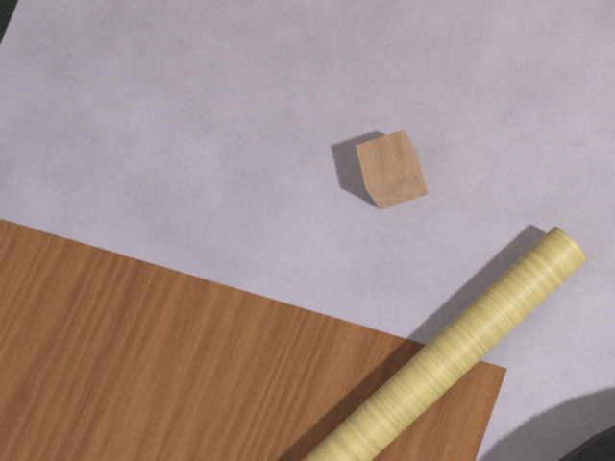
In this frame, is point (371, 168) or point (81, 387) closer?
point (371, 168)

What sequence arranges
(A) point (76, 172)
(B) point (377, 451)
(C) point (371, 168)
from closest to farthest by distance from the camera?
(B) point (377, 451), (C) point (371, 168), (A) point (76, 172)

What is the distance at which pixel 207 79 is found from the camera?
30.11 inches

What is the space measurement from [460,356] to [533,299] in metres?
0.049

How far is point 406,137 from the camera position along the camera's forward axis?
0.665 m

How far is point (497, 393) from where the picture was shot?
613 millimetres

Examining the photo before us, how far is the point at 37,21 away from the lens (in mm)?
839

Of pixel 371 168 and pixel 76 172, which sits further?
pixel 76 172

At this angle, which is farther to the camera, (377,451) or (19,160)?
(19,160)

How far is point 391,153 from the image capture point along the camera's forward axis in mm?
660

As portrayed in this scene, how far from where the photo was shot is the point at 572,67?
0.675 metres

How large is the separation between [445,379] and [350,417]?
0.054 meters

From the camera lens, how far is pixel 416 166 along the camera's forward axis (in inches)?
26.17

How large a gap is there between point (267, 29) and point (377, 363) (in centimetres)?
24.9

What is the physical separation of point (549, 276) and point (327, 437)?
0.145 metres

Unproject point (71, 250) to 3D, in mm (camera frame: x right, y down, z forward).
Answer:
(-152, 13, 746)

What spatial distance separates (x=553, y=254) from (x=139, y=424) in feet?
0.851

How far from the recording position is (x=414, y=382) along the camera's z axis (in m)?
0.604

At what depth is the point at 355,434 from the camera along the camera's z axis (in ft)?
1.981

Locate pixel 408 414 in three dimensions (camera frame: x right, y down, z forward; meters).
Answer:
(0.053, 0.096, 0.605)

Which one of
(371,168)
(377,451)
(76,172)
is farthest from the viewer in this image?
(76,172)

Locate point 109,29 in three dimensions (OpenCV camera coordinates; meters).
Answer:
(-0.140, -0.142, 0.812)

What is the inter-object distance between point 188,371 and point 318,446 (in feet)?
0.349
